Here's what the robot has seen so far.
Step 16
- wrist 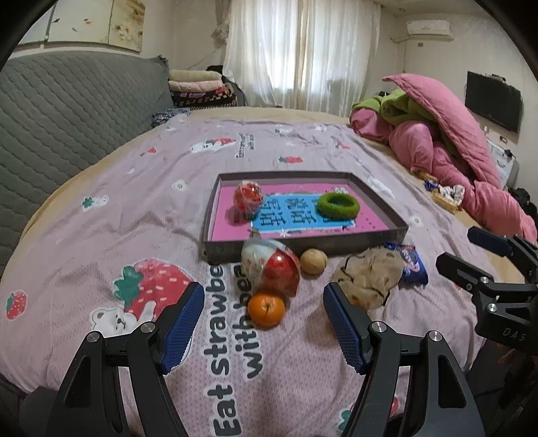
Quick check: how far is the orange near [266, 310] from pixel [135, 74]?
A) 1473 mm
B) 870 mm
A) 1473 mm
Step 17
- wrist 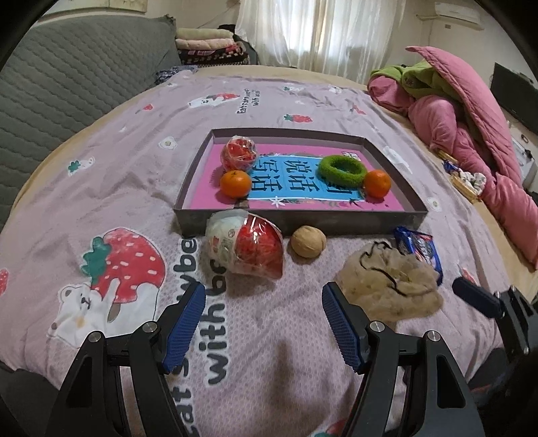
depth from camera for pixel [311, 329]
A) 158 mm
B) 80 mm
A) 158 mm
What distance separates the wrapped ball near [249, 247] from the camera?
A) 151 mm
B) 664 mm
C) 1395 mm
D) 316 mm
A) 151 mm
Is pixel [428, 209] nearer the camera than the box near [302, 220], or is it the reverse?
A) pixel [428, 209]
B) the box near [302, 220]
B) the box near [302, 220]
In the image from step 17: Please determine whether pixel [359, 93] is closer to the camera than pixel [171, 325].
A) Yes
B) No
B) No
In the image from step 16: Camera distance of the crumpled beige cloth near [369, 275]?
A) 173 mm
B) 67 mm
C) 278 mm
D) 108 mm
A) 173 mm
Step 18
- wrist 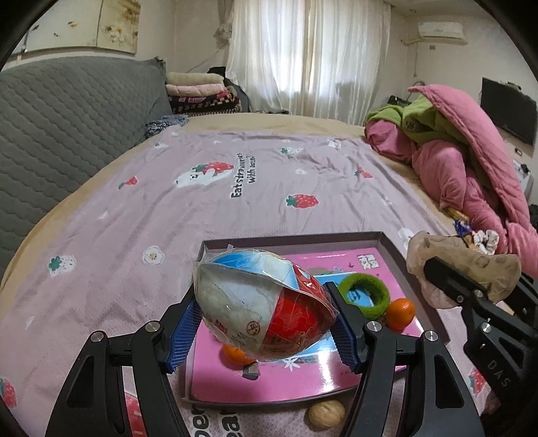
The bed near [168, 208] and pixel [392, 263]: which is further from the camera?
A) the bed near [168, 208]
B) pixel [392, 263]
A) the bed near [168, 208]
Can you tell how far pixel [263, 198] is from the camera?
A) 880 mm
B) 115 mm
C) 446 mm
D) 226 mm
C) 446 mm
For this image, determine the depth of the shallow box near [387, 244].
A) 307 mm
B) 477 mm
A) 307 mm
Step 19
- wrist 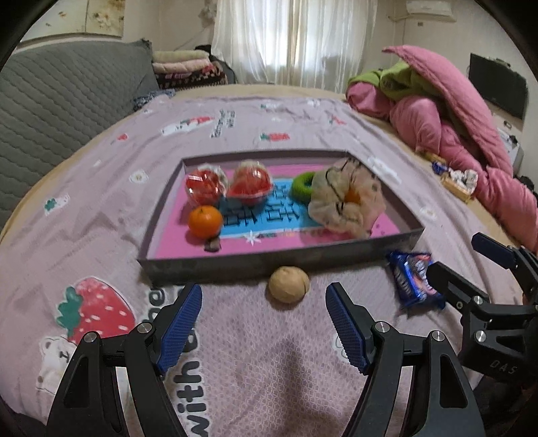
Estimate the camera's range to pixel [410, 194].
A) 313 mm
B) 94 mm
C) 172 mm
A) 313 mm
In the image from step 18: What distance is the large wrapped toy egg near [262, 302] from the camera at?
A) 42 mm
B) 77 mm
B) 77 mm
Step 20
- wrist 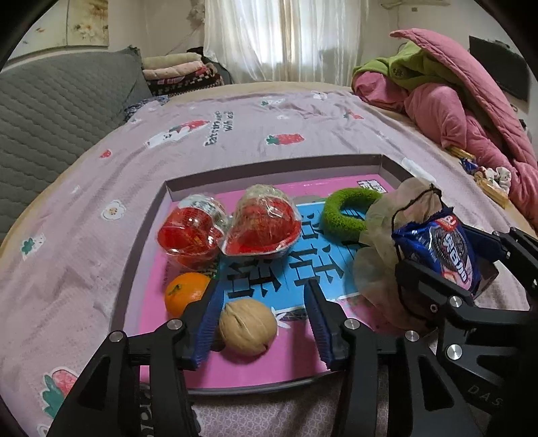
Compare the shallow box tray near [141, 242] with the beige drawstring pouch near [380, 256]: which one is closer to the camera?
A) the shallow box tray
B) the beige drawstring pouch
B) the beige drawstring pouch
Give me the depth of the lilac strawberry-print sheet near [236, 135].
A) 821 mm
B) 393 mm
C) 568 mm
B) 393 mm
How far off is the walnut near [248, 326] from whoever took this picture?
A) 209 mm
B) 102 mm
B) 102 mm
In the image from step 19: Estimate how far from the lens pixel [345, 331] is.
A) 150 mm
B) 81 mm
B) 81 mm
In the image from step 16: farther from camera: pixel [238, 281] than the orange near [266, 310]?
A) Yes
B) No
A) Yes
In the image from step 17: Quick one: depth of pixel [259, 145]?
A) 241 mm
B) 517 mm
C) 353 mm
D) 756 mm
C) 353 mm
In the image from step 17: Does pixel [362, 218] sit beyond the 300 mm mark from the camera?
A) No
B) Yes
A) No
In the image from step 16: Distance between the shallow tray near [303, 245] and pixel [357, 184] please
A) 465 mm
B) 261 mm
B) 261 mm
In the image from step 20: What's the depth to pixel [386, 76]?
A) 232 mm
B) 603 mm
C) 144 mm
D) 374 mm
B) 603 mm
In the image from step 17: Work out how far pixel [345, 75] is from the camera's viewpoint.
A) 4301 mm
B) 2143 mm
B) 2143 mm
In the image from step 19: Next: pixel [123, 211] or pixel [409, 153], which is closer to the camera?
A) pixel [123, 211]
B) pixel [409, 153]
A) pixel [123, 211]
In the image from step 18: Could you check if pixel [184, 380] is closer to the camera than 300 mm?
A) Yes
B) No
A) Yes
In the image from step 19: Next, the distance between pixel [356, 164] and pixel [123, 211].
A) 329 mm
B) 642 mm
A) 329 mm
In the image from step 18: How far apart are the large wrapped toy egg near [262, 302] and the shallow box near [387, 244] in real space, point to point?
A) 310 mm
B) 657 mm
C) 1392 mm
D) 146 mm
A) 310 mm
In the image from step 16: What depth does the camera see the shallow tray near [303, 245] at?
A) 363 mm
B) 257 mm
B) 257 mm
